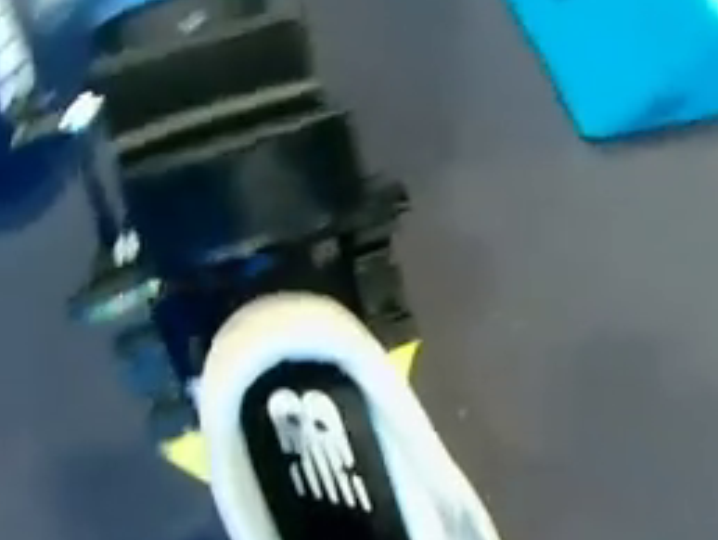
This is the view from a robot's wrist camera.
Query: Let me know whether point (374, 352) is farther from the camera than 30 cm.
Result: no
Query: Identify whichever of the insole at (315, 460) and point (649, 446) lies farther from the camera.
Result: point (649, 446)
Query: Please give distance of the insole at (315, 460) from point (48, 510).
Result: 15.2 cm
